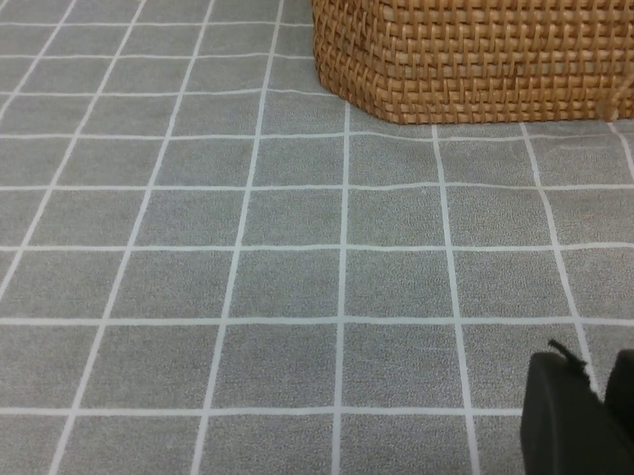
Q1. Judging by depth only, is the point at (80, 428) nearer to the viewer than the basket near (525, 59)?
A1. yep

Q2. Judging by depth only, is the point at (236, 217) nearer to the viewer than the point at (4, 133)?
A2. yep

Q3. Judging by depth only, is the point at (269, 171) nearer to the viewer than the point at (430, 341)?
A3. nope

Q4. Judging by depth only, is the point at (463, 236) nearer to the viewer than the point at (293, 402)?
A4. nope

